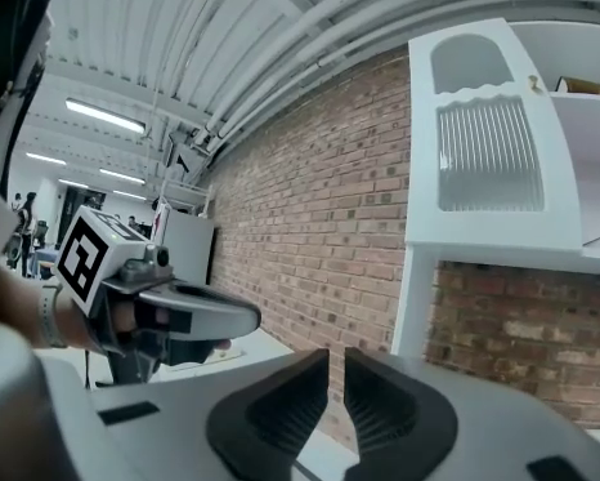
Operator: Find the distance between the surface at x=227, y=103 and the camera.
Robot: 1628 mm.
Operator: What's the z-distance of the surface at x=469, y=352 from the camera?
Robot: 388 mm.
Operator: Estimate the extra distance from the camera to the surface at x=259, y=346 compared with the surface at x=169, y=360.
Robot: 793 mm.
